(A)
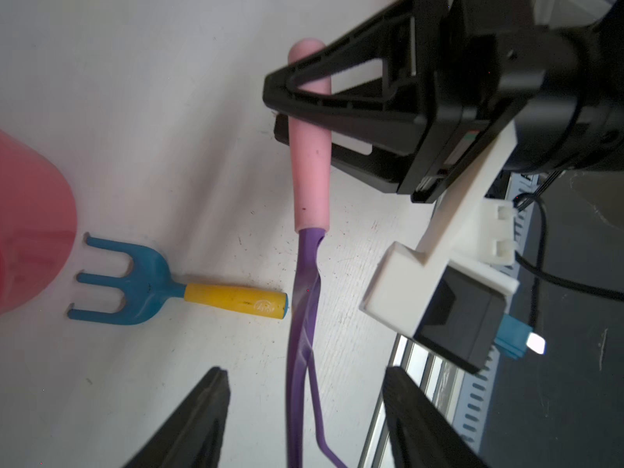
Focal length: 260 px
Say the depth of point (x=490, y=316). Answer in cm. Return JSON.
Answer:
{"result_cm": 9.8}
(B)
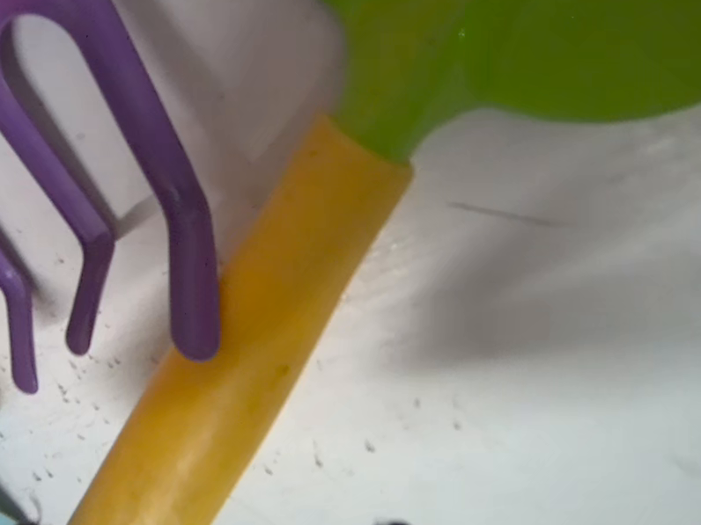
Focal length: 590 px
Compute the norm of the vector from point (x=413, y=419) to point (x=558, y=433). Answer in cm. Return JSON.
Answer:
{"result_cm": 2.6}
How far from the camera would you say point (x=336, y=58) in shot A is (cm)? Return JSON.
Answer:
{"result_cm": 12.8}
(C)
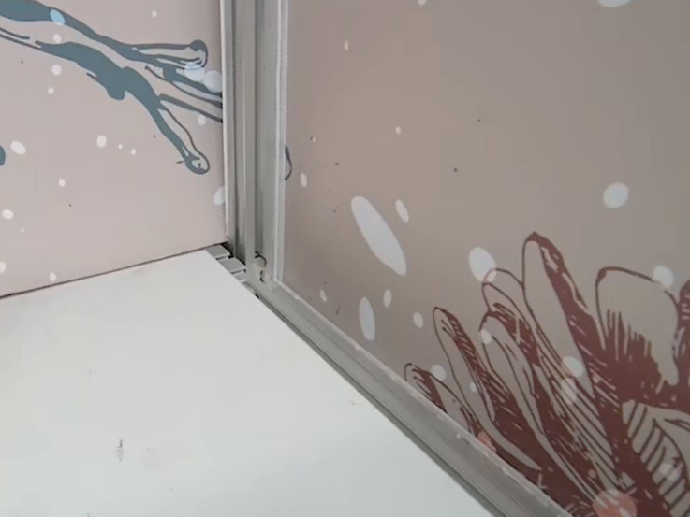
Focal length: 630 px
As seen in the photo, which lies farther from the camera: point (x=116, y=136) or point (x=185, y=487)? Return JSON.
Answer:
{"result": "point (x=116, y=136)"}
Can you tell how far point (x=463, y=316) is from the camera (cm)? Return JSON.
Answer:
{"result_cm": 41.2}
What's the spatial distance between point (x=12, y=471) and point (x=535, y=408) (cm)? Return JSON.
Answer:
{"result_cm": 28.3}
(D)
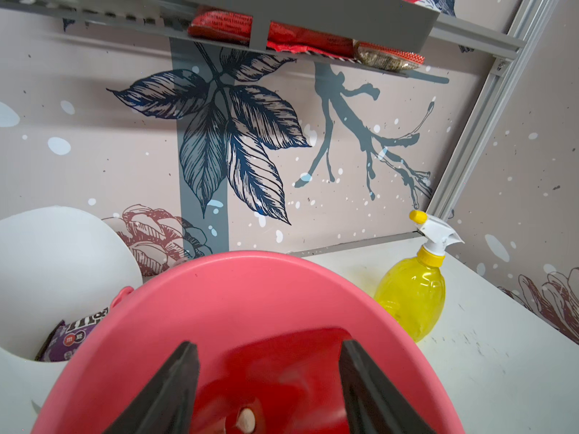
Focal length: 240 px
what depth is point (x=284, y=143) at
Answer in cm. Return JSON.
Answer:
{"result_cm": 46.1}
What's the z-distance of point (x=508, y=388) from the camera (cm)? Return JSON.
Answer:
{"result_cm": 36.6}
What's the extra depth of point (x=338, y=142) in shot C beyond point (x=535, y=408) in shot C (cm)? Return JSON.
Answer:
{"result_cm": 9.9}
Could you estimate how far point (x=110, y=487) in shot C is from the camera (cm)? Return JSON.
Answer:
{"result_cm": 28.2}
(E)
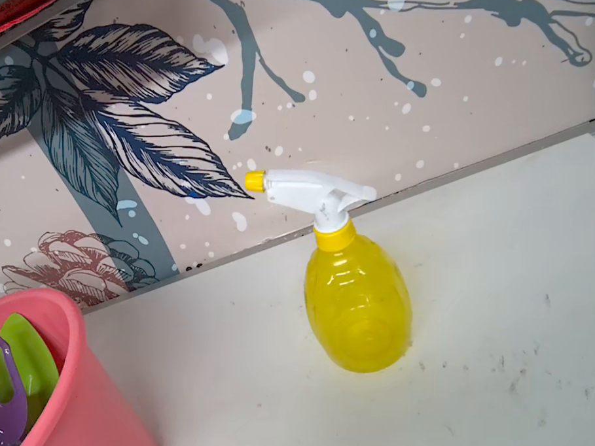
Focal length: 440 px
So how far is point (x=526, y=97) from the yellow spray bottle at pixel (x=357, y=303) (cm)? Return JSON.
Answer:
{"result_cm": 38.2}
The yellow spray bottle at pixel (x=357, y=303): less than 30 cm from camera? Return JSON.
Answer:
{"result": false}
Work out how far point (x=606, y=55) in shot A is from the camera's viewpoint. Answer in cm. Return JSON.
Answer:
{"result_cm": 11.2}
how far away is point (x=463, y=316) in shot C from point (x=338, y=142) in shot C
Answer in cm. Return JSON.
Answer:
{"result_cm": 15.1}
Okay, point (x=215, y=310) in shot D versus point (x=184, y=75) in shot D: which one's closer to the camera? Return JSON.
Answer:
{"result": "point (x=215, y=310) in shot D"}
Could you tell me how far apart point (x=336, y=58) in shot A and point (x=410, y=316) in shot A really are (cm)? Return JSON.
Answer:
{"result_cm": 11.6}
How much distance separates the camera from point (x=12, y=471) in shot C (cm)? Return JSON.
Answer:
{"result_cm": 28.0}
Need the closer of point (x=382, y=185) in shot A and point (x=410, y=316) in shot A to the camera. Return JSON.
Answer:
{"result": "point (x=410, y=316) in shot A"}
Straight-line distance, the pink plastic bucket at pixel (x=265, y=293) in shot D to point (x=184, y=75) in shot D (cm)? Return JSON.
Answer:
{"result_cm": 30.7}
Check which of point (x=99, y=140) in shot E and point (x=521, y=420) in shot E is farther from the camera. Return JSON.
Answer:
{"result": "point (x=99, y=140) in shot E"}
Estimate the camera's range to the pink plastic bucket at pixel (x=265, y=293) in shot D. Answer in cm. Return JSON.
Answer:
{"result_cm": 22.9}
